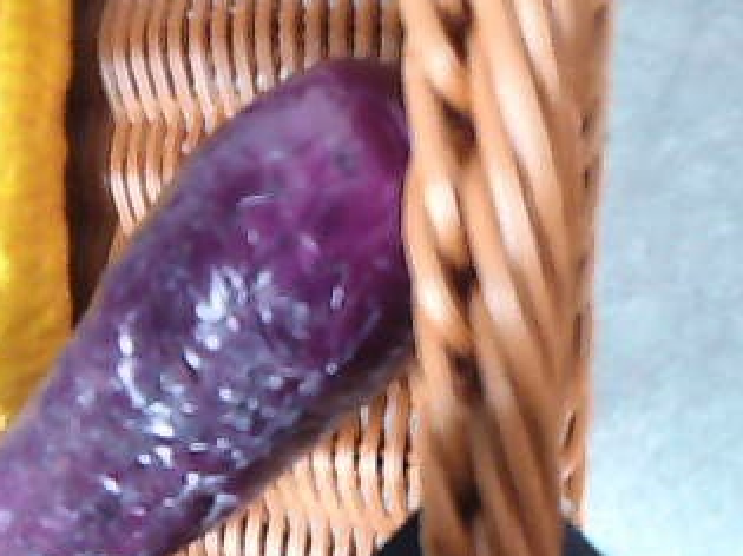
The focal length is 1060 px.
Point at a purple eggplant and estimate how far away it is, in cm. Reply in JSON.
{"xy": [248, 321], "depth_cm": 12.2}
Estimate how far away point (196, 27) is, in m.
0.203
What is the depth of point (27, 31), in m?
0.212
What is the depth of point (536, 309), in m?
0.096
